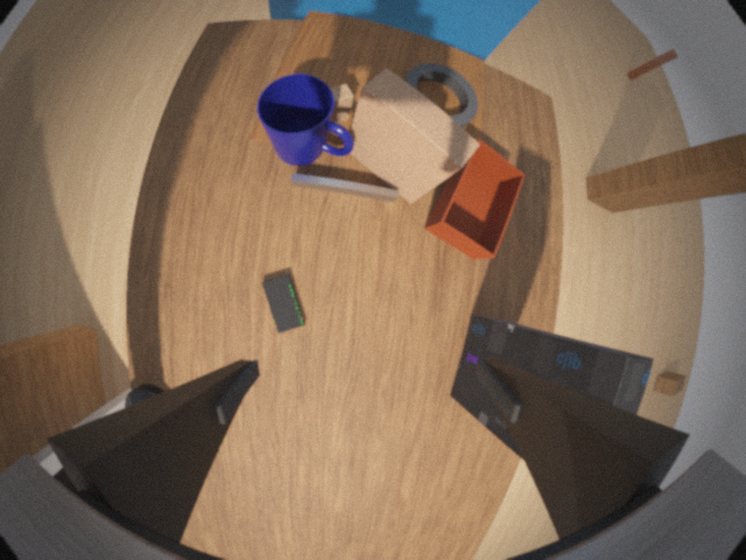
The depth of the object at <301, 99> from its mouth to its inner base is 8 cm.
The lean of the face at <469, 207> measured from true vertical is 90 deg.
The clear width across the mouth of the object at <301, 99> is 7 cm.
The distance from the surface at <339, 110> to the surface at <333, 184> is 9 cm.
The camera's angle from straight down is 11 deg.
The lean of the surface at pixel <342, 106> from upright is 0 deg.
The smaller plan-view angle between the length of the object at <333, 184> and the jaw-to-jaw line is 8 deg.
